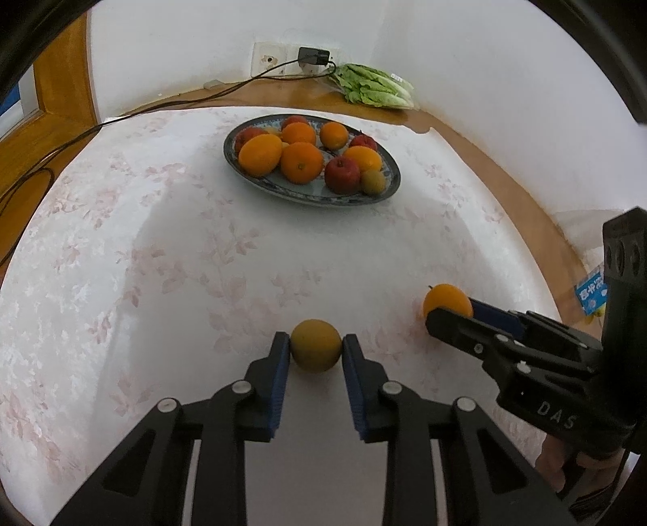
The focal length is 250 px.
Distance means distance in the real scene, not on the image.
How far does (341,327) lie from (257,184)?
0.383 ft

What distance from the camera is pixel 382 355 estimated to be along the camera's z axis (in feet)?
0.463

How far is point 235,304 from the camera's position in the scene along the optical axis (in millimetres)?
139

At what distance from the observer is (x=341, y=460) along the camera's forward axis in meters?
0.104

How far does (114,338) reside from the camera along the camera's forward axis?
0.354 feet

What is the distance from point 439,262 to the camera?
19.6 centimetres

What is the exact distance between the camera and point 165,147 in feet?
0.696

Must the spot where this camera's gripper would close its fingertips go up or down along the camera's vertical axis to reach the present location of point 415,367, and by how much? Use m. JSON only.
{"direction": "down", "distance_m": 0.023}

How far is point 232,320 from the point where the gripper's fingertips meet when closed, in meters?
0.046

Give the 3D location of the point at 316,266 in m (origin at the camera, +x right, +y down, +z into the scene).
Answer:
(0.002, -0.007, 0.165)

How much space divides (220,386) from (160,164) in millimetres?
215

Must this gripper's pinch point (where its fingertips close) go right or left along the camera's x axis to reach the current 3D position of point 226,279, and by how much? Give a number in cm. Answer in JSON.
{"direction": "left", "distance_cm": 5.3}

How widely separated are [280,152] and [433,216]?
163 mm

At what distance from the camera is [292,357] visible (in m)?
0.118

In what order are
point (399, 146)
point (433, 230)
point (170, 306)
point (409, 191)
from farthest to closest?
1. point (399, 146)
2. point (409, 191)
3. point (433, 230)
4. point (170, 306)

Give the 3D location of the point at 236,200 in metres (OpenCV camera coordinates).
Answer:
(-0.061, -0.061, 0.184)

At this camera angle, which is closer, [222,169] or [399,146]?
[222,169]

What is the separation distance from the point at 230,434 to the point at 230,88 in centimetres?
48.6

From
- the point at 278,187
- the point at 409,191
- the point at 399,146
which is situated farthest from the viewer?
the point at 399,146

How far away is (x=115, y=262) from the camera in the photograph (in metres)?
0.132

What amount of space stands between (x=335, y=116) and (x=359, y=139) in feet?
0.499

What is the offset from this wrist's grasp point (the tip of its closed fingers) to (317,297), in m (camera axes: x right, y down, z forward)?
(0.003, -0.022, 0.023)

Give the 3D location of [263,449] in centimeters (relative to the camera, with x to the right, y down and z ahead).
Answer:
(-2.4, 8.6, 10.0)

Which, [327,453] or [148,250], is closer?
[327,453]

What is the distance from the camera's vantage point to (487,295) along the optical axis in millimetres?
188

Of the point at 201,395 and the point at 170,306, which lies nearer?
the point at 201,395

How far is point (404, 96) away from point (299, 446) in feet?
1.974
